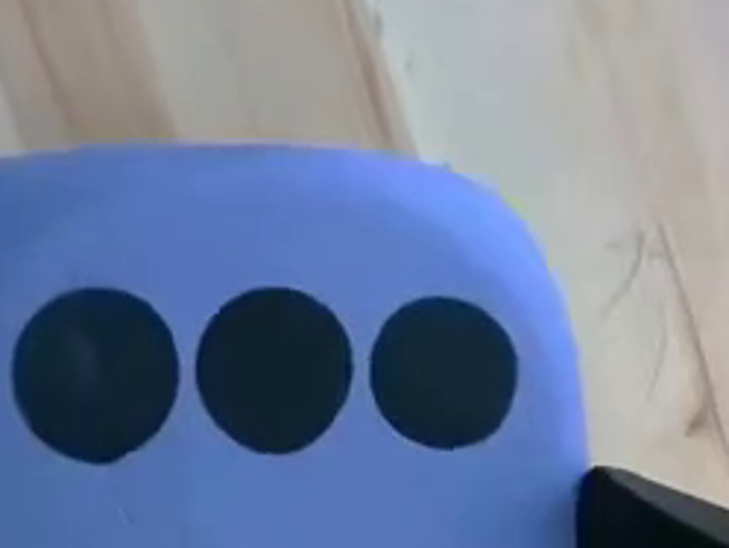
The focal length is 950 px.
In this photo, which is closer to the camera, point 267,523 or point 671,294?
point 267,523

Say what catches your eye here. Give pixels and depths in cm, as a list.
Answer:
- purple die (232, 490): 9.6 cm

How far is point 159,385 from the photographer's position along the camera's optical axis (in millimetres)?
94

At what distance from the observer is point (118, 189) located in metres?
0.094

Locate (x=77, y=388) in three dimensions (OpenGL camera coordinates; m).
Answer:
(-0.028, -0.011, -0.091)

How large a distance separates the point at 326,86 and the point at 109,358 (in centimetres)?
10.9

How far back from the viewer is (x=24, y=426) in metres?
0.089

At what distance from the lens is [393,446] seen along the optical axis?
0.335 ft

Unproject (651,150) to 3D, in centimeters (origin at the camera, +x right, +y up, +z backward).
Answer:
(5.7, 2.4, -21.4)

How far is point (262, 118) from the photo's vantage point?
18.6cm

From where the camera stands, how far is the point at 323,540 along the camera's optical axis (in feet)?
0.325

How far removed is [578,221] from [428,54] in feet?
0.148

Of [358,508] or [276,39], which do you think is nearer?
[358,508]

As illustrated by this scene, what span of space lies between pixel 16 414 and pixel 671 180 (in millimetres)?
161

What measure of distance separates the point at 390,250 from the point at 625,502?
36 millimetres

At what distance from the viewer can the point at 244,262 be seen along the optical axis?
98 millimetres

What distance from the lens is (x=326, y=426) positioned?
100 mm
